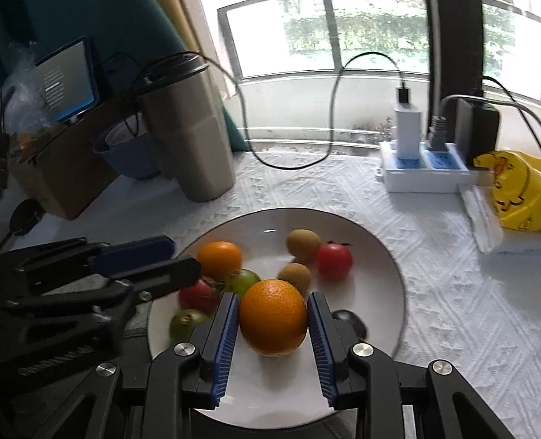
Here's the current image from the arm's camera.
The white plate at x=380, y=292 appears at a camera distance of 6.4 in.
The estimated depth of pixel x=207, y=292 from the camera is 7.0 in.
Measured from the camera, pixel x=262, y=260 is 8.8 in away.
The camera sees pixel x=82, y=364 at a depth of 2.7 in.
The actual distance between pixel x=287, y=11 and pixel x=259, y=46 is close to 13.1 in.
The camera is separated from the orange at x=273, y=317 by 4.2 in.
